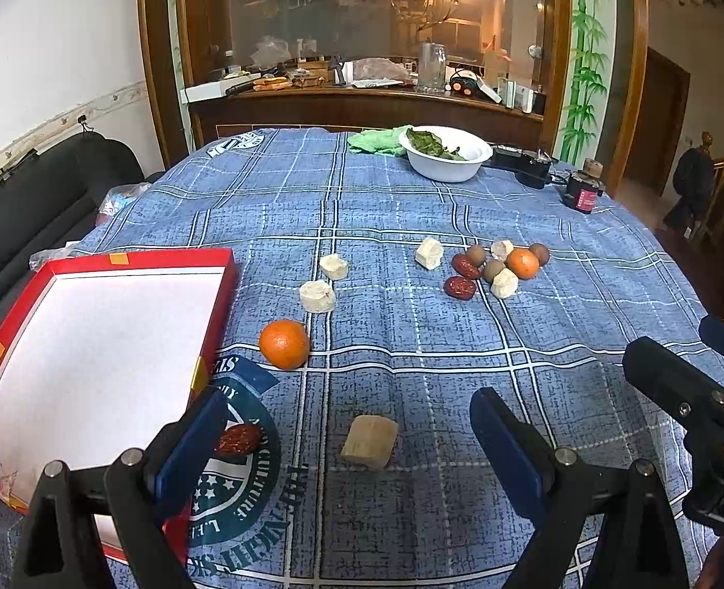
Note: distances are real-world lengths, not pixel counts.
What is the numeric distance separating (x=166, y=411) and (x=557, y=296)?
0.346m

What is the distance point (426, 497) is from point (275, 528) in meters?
0.083

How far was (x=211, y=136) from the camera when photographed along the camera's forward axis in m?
1.002

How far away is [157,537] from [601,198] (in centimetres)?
69.0

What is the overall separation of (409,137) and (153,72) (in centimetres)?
120.4

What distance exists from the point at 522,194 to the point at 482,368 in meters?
0.344

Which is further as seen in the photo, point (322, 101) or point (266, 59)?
point (266, 59)

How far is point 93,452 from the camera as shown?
0.454 ft

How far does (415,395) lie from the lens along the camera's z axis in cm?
19.8

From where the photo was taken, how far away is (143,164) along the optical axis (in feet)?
3.806

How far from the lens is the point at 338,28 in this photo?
2.642 ft

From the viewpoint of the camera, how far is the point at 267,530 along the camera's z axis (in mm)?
130

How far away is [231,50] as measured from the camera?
92.6cm

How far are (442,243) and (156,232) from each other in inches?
13.07

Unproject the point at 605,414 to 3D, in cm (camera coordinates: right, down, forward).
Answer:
(18.5, 8.9, 17.6)

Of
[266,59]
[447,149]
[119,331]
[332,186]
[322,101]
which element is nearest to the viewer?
[119,331]

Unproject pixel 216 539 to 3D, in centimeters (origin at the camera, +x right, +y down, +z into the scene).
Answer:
(-7.7, 13.2, 12.1)

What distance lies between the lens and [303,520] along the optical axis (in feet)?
0.447

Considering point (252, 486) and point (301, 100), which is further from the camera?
point (301, 100)

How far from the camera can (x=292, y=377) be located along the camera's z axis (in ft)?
0.675

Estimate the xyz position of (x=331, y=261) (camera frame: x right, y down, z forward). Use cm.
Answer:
(-2.7, -2.9, 28.2)

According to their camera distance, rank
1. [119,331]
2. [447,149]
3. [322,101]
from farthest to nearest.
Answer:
[322,101]
[447,149]
[119,331]

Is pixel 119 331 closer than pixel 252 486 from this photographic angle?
No
